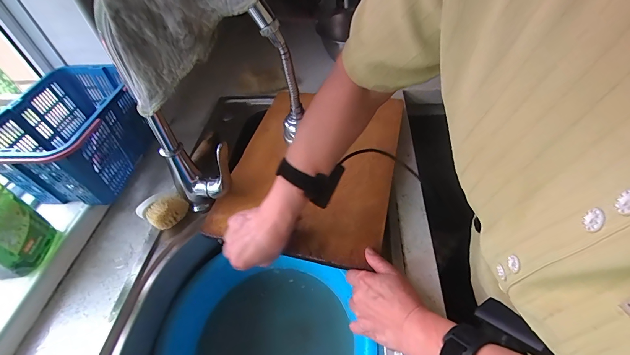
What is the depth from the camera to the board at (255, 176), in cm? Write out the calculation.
Opposite edges: (208, 212), (384, 239)
Physical size across the line of sight ≈ 33.3 cm
Apparent size = √((384 - 208)² + (239 - 212)²) = 178 px
Focal length ≈ 300 px
Depth = focal length × physical size / apparent size = 300 × 33.3 / 178 = 56.1 cm
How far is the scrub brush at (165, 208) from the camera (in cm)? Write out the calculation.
Opposite edges: (142, 218), (175, 188)
Physical size across the line of sight ≈ 7.7 cm
Apparent size = √((175 - 142)² + (218 - 188)²) = 45 px
Depth = focal length × physical size / apparent size = 300 × 7.7 / 45 = 51.3 cm
